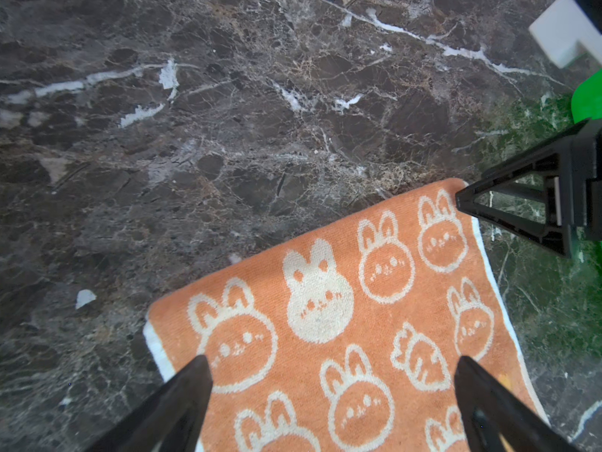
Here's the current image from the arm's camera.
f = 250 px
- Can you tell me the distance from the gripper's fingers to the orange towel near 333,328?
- The gap is 9.1 cm.
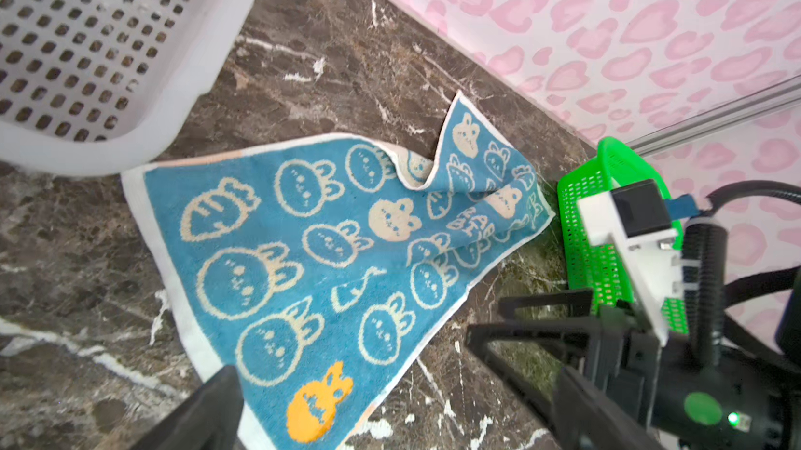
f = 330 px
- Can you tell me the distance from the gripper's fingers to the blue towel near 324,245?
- The gap is 21.4 cm.
